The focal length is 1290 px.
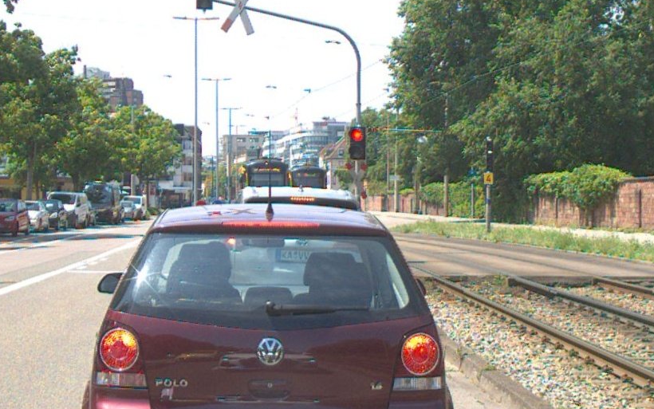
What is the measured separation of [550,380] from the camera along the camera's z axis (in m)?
11.3

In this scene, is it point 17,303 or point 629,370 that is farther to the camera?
point 17,303

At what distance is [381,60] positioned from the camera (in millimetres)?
79954

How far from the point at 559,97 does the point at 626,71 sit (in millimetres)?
6781

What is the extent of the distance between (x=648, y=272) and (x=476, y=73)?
4725 centimetres

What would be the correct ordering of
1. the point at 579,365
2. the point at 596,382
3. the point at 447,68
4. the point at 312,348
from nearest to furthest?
the point at 312,348 → the point at 596,382 → the point at 579,365 → the point at 447,68

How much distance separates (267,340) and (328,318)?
29 cm

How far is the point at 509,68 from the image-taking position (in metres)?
70.9

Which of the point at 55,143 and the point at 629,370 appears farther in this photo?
the point at 55,143

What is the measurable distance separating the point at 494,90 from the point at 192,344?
67424mm

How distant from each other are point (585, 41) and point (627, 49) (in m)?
2.35

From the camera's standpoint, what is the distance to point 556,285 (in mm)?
24516

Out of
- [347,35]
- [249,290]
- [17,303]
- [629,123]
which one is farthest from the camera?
[629,123]

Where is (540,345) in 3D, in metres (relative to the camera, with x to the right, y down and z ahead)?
(2.31, 1.46, 14.07)

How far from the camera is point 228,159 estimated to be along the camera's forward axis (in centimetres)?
6819

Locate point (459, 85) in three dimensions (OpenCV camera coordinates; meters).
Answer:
(7.50, -6.42, 73.40)

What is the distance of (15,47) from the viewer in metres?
52.3

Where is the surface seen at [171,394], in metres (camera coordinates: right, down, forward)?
(-0.63, 0.73, 5.17)

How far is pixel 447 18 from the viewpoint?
73.4m

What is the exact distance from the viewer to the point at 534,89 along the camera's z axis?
2683 inches

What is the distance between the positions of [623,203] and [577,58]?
17138 mm

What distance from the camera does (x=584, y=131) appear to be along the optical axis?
6918 cm
